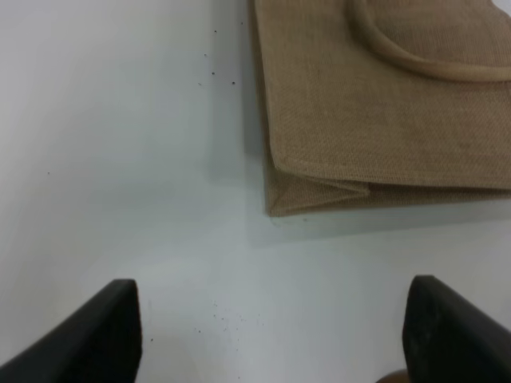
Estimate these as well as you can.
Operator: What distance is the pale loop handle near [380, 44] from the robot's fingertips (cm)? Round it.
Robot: 37 centimeters
